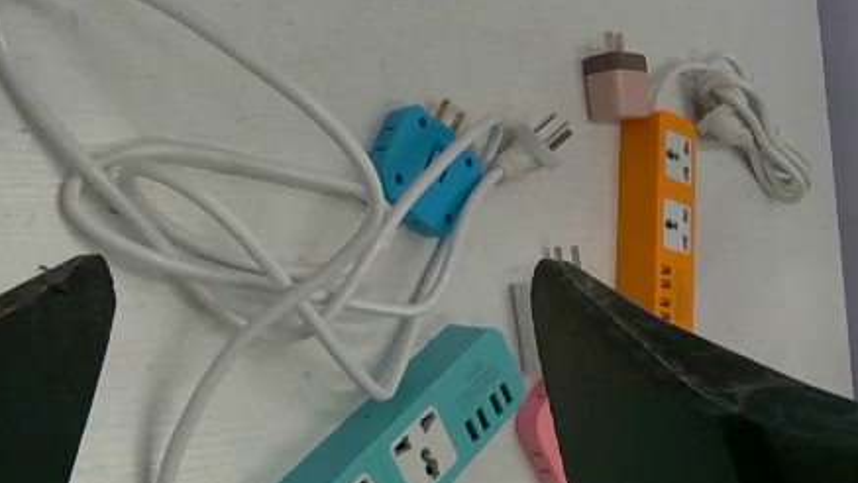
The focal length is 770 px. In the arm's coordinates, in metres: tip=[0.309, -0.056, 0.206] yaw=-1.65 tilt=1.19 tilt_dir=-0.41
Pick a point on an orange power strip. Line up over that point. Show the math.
Orange power strip: at (656, 271)
Where the gripper would land: (25, 304)
Error right in the image: about 0.393 m
Error up in the image: about 0.032 m
Image right, in the arm's axes = (cos(yaw), sin(yaw)) = (cos(-1.65), sin(-1.65)) = (-0.079, -0.997)
Image up, in the arm's axes = (-sin(yaw), cos(yaw)) = (0.997, -0.079)
Move = error right * image right + error up * image up = 0.393 * (-0.079, -0.997) + 0.032 * (0.997, -0.079) = (0.001, -0.394) m
Goal = tip + move = (0.309, -0.056) + (0.001, -0.394) = (0.310, -0.450) m
Length of the move = sqrt(0.001^2 + (-0.394)^2) = 0.394 m
Already lined up (within 0.02 m)? 0.394 >= 0.02, so no
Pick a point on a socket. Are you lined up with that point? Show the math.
Socket: at (450, 403)
Where the gripper would land: (25, 304)
Error right in the image: about 0.200 m
Error up in the image: about -0.043 m
Image right, in the arm's axes = (cos(yaw), sin(yaw)) = (cos(-1.65), sin(-1.65)) = (-0.079, -0.997)
Image up, in the arm's axes = (-sin(yaw), cos(yaw)) = (0.997, -0.079)
Move = error right * image right + error up * image up = 0.200 * (-0.079, -0.997) + (-0.043) * (0.997, -0.079) = (-0.059, -0.196) m
Goal = tip + move = (0.309, -0.056) + (-0.059, -0.196) = (0.250, -0.252) m
Length of the move = sqrt((-0.059)^2 + (-0.196)^2) = 0.205 m
Lined up (within 0.02 m)? 0.205 >= 0.02, so no
